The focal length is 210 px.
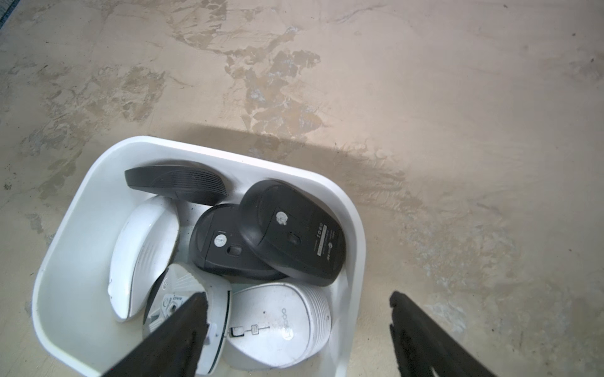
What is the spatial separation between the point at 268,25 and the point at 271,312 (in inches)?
13.03

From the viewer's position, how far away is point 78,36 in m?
0.362

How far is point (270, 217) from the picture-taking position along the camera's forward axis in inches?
6.01

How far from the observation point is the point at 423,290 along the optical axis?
0.604 feet

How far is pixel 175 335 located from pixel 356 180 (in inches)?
7.32

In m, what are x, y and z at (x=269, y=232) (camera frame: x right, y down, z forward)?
(-0.020, 0.030, 0.148)

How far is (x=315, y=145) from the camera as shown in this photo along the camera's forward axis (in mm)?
236

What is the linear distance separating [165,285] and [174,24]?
1.174 ft

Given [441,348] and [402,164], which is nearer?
[441,348]

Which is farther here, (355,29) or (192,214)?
(355,29)

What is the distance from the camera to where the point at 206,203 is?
200 mm

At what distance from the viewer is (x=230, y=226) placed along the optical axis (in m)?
0.192

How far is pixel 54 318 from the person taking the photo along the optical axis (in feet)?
0.528

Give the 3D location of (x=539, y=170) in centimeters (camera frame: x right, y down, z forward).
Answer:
(22.1, -1.4, 19.4)

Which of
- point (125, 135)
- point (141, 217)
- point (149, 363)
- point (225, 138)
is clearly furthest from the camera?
point (125, 135)

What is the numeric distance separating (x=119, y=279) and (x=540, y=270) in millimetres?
360

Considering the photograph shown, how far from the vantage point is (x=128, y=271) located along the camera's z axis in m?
0.188
